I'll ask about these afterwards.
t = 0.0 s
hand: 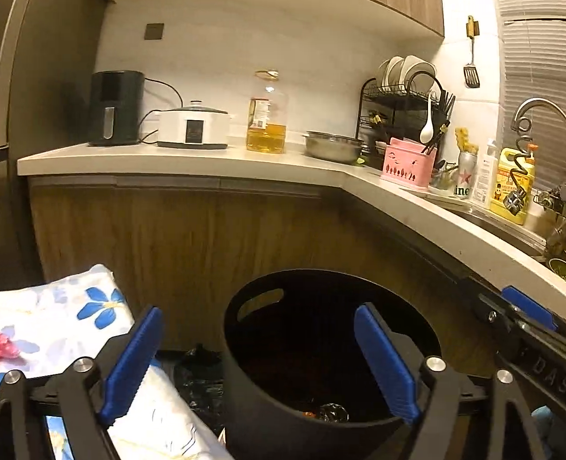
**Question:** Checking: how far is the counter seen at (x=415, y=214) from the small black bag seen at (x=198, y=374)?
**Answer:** 30.4 inches

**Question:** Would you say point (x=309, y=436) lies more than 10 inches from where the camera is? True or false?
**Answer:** False

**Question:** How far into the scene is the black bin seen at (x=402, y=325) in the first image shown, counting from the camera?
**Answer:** 11.7 inches

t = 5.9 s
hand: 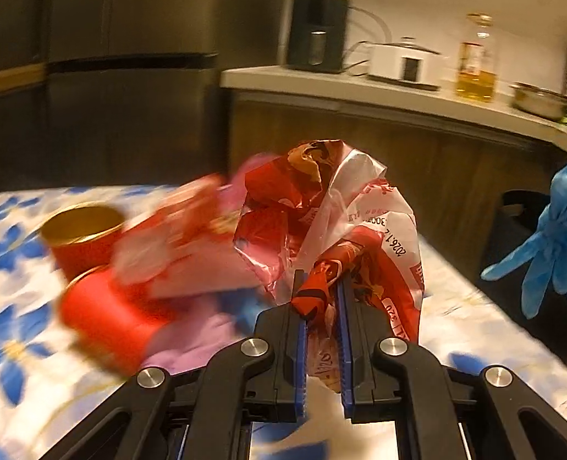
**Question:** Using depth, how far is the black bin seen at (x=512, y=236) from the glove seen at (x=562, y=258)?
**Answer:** 8.6 inches

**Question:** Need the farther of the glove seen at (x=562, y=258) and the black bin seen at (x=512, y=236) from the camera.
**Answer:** The black bin

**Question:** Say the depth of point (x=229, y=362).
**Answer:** 3.1 inches

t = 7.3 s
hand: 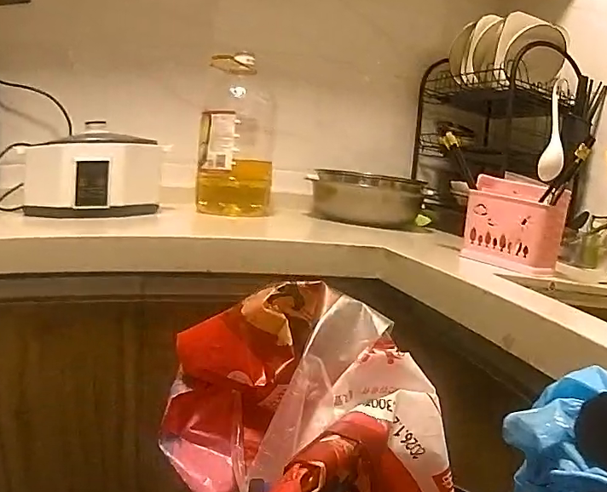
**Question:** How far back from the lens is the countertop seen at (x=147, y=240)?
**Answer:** 26.6 inches

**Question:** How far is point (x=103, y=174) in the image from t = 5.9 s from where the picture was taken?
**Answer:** 40.5 inches

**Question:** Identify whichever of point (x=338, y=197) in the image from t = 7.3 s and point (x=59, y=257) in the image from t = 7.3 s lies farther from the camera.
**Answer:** Point (x=338, y=197) in the image from t = 7.3 s

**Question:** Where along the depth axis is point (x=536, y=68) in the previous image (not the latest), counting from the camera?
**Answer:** 41.5 inches

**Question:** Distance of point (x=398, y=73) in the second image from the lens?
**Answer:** 38.5 inches

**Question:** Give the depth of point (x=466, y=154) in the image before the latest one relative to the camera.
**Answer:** 33.0 inches

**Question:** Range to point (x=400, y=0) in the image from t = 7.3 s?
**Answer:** 51.9 inches

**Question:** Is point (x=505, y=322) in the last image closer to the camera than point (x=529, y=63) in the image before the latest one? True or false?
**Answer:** True

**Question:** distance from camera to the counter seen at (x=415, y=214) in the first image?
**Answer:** 18.3 inches

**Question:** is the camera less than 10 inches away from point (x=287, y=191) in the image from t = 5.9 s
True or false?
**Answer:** True

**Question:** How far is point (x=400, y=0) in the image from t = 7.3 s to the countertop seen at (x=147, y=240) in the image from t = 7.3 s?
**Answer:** 40.9 inches

